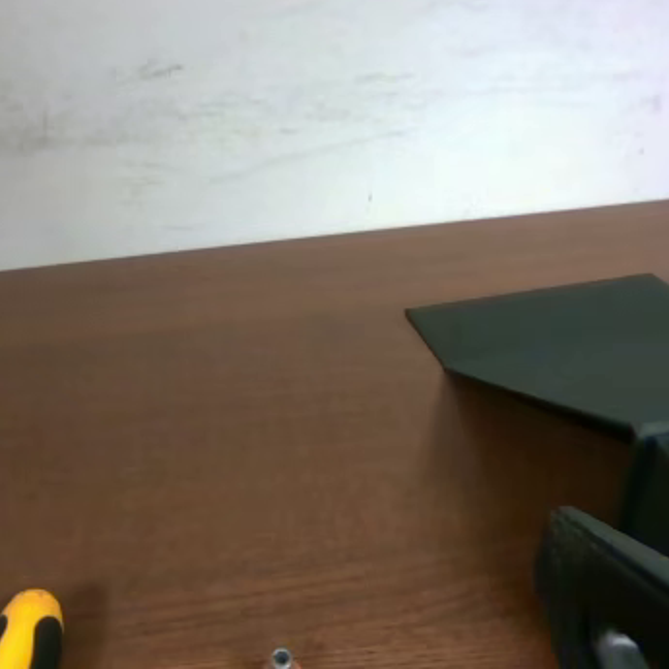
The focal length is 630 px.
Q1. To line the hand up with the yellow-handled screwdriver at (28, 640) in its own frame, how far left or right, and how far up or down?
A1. Move 0.081 m left and 0.141 m down.

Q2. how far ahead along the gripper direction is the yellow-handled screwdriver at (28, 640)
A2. 0.089 m in the pointing direction.

